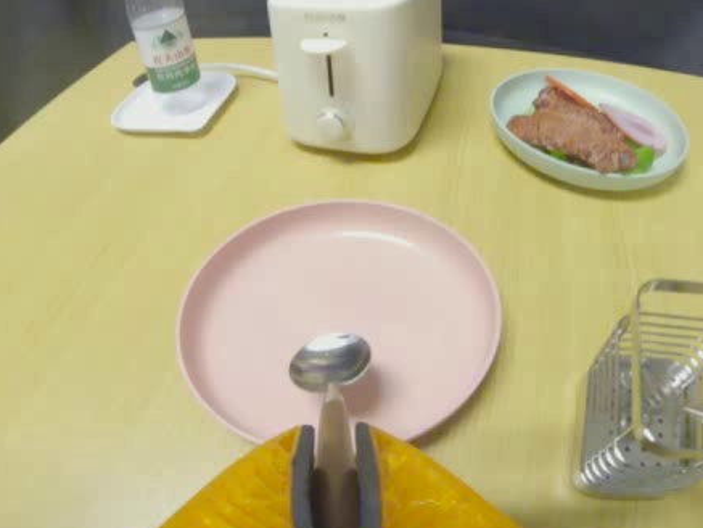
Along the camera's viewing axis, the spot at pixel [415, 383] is 0.313m out.
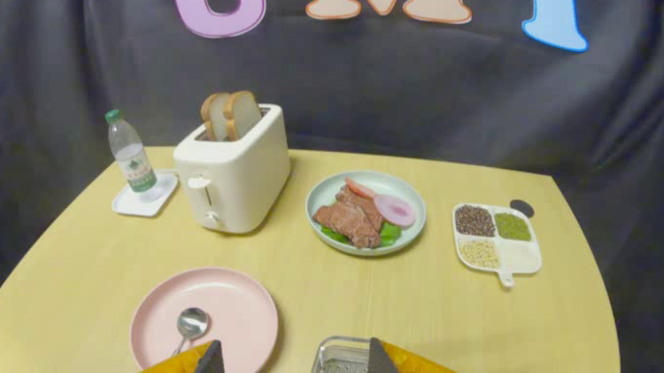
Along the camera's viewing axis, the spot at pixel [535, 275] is 0.427m out.
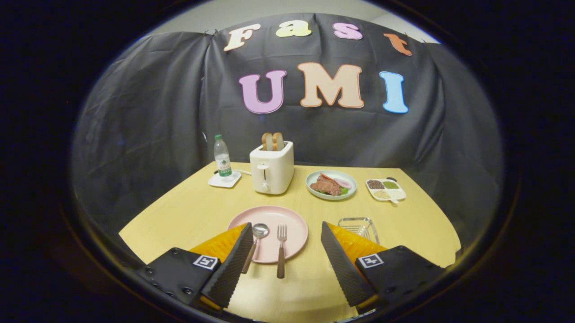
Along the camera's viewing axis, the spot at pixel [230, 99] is 0.790m out.
